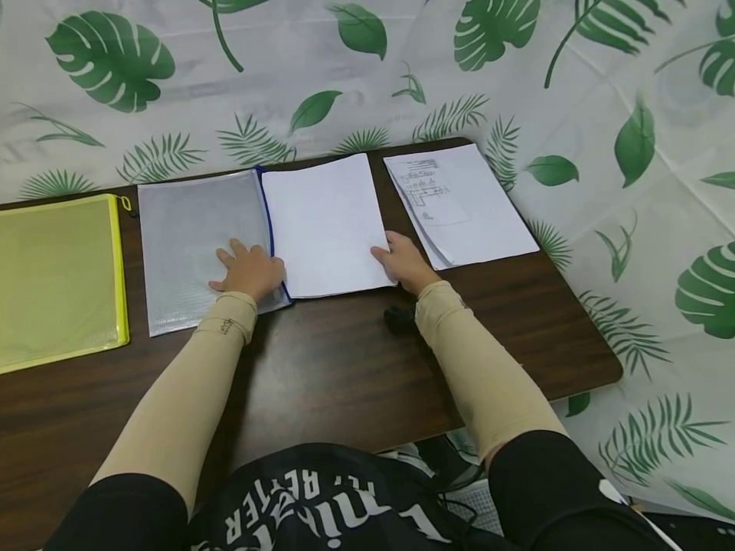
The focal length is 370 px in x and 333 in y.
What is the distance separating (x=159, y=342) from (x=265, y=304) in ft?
0.574

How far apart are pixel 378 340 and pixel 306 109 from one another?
0.467 meters

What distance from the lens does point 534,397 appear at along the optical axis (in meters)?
0.423

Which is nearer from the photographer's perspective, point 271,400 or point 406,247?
point 271,400

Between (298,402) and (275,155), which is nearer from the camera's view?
(298,402)

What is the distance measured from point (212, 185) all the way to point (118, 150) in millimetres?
166

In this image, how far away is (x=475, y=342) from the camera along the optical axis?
464 millimetres

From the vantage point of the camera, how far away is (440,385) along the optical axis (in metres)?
0.587

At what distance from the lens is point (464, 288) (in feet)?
2.238

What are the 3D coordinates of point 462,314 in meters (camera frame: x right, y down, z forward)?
(0.125, 0.058, 0.503)

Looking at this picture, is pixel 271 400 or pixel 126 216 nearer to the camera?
pixel 271 400

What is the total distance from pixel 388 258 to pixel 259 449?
37.1cm

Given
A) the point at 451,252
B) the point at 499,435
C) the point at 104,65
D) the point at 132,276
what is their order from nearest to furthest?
the point at 499,435 → the point at 104,65 → the point at 132,276 → the point at 451,252

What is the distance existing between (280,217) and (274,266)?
0.506ft

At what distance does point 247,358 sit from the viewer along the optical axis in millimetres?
552

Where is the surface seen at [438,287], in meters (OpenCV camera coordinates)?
(0.099, 0.019, 0.534)

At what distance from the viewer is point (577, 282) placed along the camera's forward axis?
0.703m

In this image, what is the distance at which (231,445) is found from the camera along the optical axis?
1.615 ft

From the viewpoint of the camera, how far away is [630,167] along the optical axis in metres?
0.552

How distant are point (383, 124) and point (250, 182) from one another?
29.6 centimetres

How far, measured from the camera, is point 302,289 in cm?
59.4

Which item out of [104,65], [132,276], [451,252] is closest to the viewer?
[104,65]

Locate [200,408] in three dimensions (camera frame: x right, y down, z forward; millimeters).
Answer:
(-172, 153, 359)
